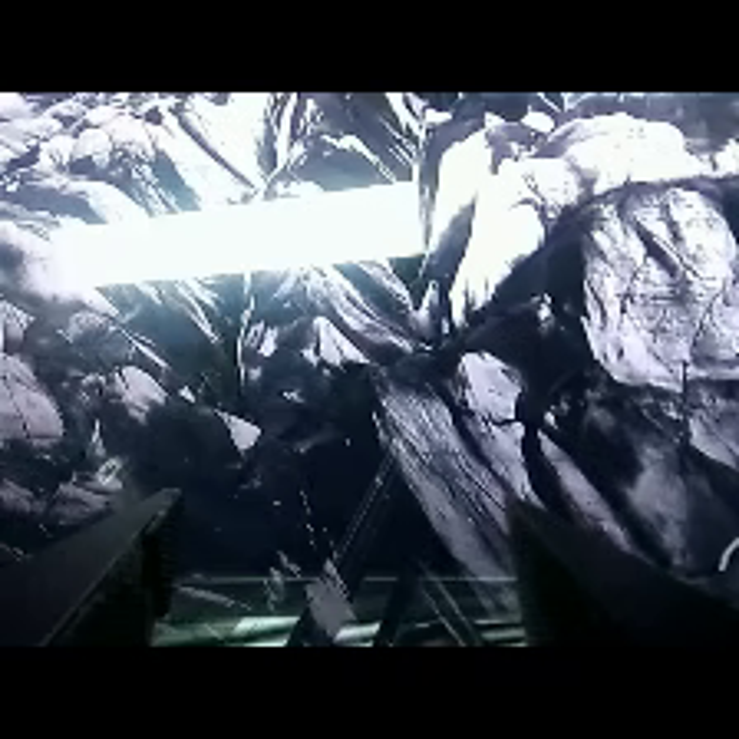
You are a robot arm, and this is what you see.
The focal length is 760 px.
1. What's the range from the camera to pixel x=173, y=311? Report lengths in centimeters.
Roughly 36.9 cm
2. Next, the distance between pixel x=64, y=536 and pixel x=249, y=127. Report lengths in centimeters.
Roughly 27.6 cm
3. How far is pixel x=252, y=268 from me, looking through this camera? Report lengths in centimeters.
Roughly 34.6 cm
